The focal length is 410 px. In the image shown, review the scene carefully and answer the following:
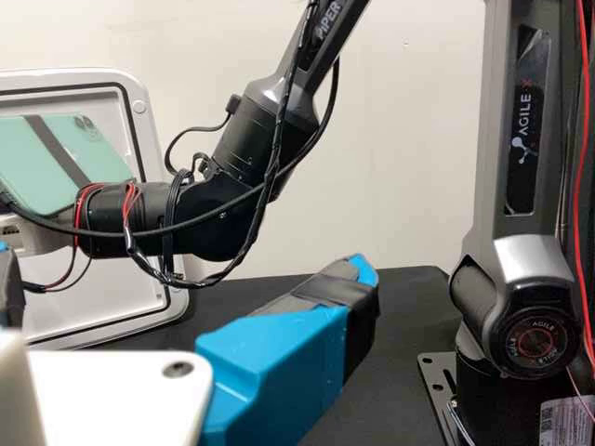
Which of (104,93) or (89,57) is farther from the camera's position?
(89,57)

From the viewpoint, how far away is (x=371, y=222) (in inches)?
29.54

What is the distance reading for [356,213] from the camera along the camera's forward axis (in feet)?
2.44

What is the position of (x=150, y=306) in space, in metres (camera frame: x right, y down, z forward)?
(-0.216, 0.121, 0.621)

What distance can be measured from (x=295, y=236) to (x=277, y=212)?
0.181 feet

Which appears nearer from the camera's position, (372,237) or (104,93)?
(104,93)

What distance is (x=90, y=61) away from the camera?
64.8 cm

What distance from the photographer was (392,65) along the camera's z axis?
67.7cm

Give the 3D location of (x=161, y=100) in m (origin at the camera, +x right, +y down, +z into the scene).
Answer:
(-0.216, -0.200, 0.675)

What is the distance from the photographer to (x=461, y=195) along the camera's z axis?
75.0cm

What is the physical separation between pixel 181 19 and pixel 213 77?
9.2 centimetres

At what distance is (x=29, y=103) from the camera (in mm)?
518

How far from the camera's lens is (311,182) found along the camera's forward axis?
726mm

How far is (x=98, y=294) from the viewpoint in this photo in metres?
0.60

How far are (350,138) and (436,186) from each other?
0.18 m

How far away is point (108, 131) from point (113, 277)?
205mm

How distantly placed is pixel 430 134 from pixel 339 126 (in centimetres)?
15.8

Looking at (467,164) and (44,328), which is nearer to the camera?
(44,328)

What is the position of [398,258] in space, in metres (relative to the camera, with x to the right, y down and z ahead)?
(0.192, 0.064, 0.775)

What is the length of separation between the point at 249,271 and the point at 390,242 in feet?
0.87

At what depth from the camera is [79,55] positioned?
0.64m
